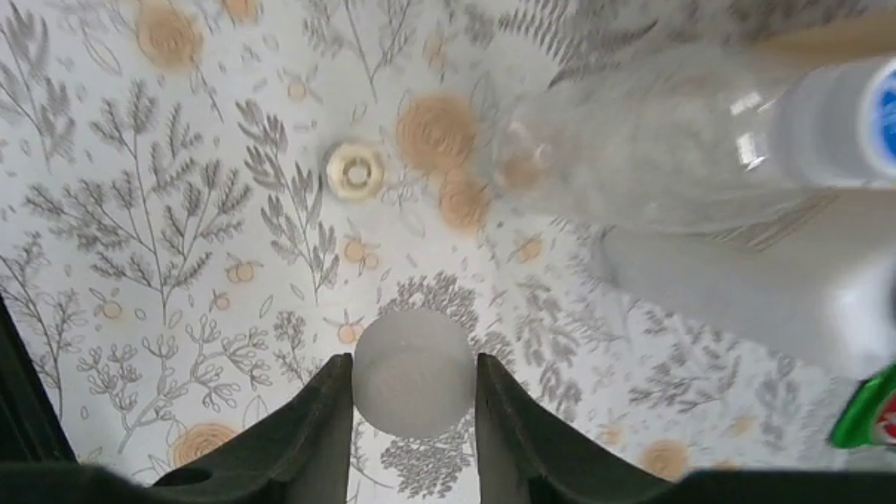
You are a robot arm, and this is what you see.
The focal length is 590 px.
Q: Suppose the white cap at column 834, row 125 and the bottle at column 699, row 138 swapped positions. From the camera's view, which side of the bottle at column 699, row 138 would the white cap at column 834, row 125 sit on, left or right?
[A] right
[B] left
A: B
Q: Which side of the white cap at column 834, row 125 would I tap, left or right as seen in the image, to move it closer to the bottle at column 699, row 138?
[A] left
[B] right
A: B
